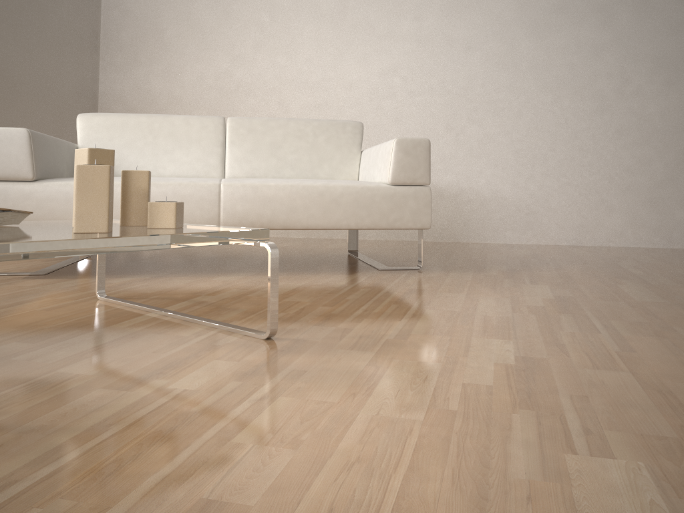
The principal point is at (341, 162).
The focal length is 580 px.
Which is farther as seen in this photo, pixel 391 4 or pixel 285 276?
pixel 391 4

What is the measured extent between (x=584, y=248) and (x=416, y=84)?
63.6 inches

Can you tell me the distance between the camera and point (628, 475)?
0.69 meters

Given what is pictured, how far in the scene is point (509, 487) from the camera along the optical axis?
2.18 feet

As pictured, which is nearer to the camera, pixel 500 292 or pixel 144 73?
pixel 500 292

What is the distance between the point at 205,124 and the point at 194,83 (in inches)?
75.7

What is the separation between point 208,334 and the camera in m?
1.38

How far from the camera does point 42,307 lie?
1.68m

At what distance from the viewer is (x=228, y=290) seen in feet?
6.60

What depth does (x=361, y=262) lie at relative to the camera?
2859 millimetres

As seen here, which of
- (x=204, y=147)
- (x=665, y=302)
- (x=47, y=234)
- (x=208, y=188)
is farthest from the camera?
(x=204, y=147)

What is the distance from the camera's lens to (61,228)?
4.28 feet

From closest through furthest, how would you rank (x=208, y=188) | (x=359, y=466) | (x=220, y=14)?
(x=359, y=466)
(x=208, y=188)
(x=220, y=14)

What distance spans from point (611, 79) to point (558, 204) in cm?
92

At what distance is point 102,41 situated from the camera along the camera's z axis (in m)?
5.06

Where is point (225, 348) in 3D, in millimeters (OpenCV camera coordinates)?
(-250, 397, 1253)

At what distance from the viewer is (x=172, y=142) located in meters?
2.93

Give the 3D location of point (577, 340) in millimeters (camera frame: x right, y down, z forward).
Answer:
(542, 409, 1348)

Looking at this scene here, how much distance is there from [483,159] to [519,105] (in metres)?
0.45

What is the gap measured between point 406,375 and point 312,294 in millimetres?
883

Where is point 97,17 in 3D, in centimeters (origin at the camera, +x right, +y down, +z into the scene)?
(-210, -125, 503)

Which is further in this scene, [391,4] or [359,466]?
[391,4]

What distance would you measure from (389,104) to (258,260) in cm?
189
